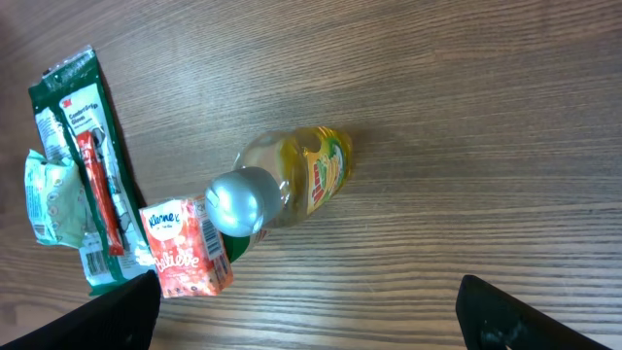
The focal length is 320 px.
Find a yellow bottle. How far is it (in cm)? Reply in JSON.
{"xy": [293, 166], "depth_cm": 17.2}
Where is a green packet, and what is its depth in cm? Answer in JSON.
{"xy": [68, 96], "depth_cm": 37.9}
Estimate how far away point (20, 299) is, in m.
0.52
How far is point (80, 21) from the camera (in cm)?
36.9
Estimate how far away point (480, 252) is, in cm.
26.4
